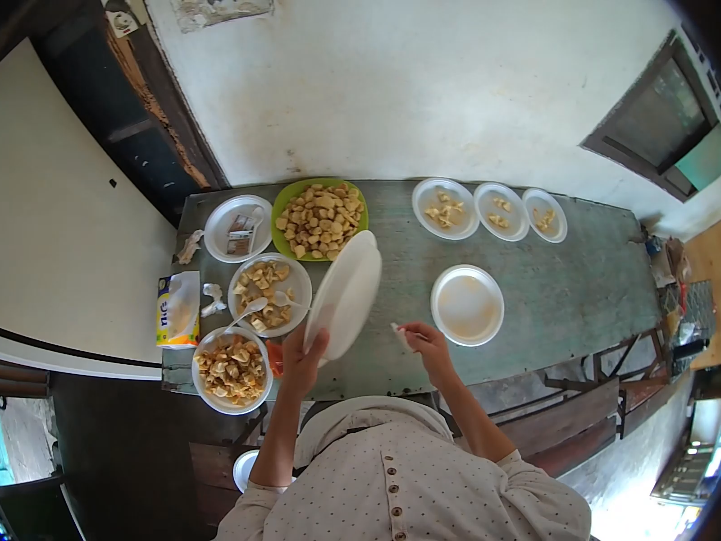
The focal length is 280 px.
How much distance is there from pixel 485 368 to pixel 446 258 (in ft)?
1.007

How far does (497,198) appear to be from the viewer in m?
0.793

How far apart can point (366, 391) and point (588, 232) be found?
98.7cm

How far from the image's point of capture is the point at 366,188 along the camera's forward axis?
78.3cm

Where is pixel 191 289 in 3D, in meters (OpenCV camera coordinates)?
(-0.401, 0.044, 0.574)

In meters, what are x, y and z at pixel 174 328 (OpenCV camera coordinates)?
(-0.430, 0.133, 0.527)

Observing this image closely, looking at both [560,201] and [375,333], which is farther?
[560,201]

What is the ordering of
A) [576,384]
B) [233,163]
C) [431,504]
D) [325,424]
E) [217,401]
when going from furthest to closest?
[576,384]
[233,163]
[217,401]
[325,424]
[431,504]

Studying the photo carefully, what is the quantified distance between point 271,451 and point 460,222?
71.4 cm

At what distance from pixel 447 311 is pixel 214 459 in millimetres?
865

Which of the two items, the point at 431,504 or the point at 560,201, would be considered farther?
the point at 560,201

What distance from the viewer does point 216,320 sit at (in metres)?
0.612

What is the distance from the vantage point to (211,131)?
1.738 ft

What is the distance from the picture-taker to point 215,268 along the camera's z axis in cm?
66.0

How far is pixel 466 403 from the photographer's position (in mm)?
369

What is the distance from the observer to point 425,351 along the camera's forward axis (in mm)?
408

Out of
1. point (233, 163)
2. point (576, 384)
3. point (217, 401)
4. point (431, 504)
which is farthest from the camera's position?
point (576, 384)

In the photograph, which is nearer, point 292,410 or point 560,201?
point 292,410

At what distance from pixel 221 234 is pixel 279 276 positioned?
0.217m

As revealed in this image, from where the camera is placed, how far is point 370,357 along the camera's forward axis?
2.022ft

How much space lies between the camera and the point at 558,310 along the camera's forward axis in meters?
0.686

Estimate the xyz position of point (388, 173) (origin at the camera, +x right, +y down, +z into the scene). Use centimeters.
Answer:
(8.2, -27.7, 75.6)

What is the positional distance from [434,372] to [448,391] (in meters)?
0.038
